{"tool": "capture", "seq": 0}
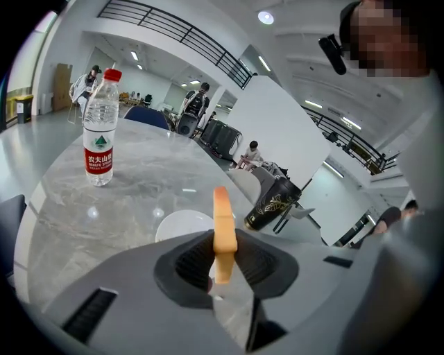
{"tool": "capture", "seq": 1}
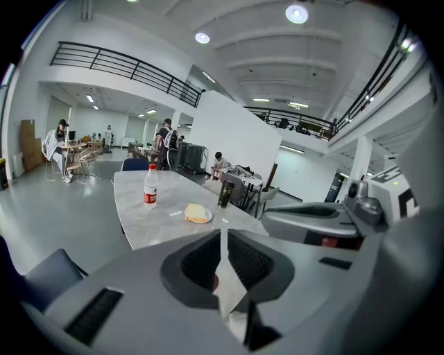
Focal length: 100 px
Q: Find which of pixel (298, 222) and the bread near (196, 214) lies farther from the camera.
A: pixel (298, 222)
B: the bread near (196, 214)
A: B
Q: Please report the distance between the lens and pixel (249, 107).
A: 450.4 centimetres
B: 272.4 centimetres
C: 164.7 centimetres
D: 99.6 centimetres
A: A
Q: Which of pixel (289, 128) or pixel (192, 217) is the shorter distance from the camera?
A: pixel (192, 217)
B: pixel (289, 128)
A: A
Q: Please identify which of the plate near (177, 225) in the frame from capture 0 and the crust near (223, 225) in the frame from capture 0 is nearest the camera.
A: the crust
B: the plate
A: A
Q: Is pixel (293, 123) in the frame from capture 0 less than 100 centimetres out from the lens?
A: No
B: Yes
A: A
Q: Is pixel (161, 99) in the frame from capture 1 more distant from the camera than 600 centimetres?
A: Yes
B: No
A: B
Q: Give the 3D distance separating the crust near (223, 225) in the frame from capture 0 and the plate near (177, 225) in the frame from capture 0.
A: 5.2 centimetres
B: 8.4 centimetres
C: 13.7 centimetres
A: C
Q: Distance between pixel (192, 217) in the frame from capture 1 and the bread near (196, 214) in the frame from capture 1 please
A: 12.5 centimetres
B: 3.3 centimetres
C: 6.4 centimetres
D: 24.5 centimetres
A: B
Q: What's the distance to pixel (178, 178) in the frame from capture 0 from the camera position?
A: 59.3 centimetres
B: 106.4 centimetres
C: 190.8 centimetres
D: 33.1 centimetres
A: D
